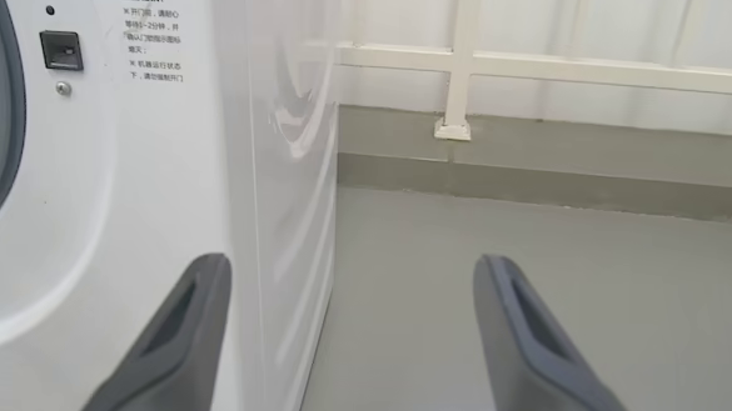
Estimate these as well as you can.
farther from camera (point <416, 330> vs the white railing at <658, 74>):
The white railing at <658, 74>
nearer of point <148, 374> and point <618, 73>:
Point <148, 374>
proximity winner point <591, 1> vs point <593, 330>:
Point <593, 330>
point <43, 326> range from camera:
41 cm
distance camera to point <399, 320>:
85 cm
3D distance between the white railing at <658, 74> and point <593, 330>:
52 cm
